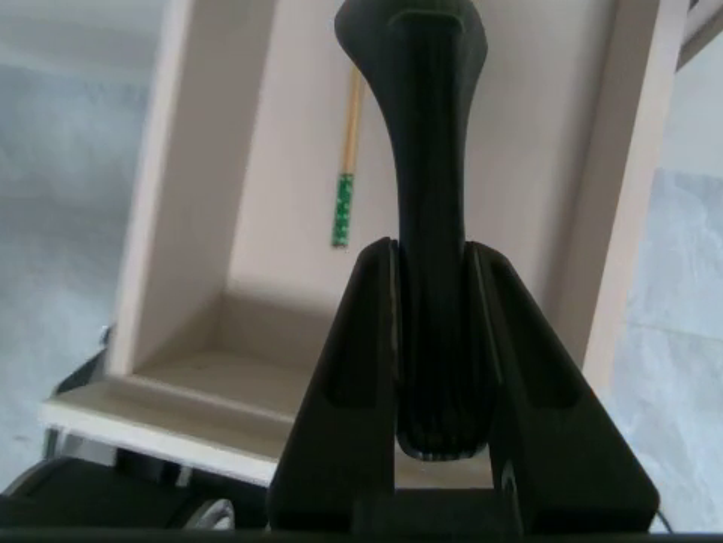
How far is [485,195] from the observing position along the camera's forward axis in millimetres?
476

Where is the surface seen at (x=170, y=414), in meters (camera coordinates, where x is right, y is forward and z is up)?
(-0.141, 0.376, -0.106)

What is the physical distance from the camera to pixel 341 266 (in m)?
0.503

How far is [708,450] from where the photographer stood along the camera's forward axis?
0.778 m

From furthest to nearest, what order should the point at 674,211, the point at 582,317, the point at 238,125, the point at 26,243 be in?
the point at 26,243
the point at 674,211
the point at 238,125
the point at 582,317

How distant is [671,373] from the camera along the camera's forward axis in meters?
0.782

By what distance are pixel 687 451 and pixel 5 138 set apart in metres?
1.414

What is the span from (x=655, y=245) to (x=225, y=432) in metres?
0.733

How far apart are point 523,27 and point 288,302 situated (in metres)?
0.360

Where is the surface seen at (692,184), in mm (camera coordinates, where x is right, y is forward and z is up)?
(542, 766, 143)

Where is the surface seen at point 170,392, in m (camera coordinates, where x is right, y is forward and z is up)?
(-0.145, 0.384, -0.092)

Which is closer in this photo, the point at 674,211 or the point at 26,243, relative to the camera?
the point at 674,211

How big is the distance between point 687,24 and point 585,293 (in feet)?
0.701

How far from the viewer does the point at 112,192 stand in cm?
99.5

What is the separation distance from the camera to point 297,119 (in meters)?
0.509

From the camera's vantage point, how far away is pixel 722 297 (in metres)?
0.757

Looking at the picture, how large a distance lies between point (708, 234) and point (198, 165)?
2.551 feet

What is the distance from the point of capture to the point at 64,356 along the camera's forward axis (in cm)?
103.8

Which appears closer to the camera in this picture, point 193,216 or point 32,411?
point 193,216

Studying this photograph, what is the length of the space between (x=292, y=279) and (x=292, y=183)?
0.326ft

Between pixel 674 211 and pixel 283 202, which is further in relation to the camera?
pixel 674 211

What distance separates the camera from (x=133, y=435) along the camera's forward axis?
0.357m

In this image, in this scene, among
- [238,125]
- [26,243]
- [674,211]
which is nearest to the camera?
[238,125]
